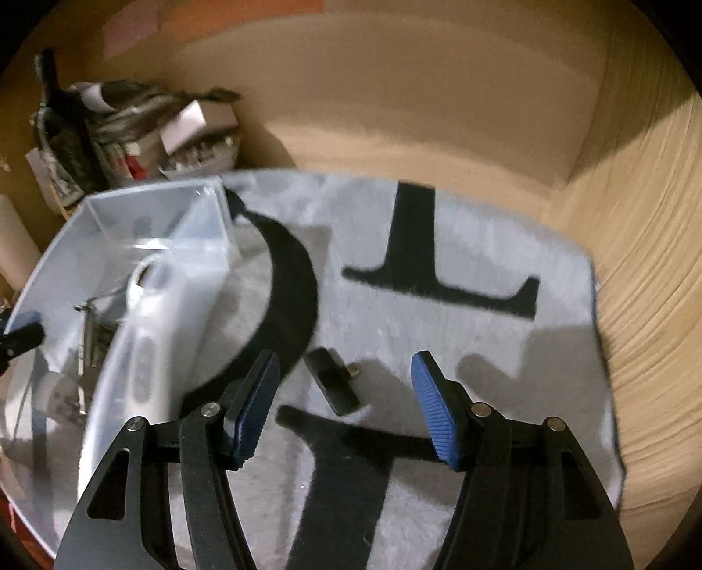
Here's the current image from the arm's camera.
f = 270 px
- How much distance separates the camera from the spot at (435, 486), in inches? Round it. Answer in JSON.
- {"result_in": 4}
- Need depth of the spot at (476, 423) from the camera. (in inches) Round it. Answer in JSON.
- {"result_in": 3}
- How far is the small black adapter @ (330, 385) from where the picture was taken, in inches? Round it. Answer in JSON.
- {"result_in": 6}
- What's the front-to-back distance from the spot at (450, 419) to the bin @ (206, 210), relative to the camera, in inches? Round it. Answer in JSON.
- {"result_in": 3}
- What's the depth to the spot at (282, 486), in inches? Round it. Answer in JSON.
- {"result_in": 4}
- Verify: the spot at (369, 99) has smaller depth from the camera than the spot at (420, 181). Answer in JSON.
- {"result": true}
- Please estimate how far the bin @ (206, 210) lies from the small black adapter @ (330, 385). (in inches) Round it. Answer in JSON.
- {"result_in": 5}
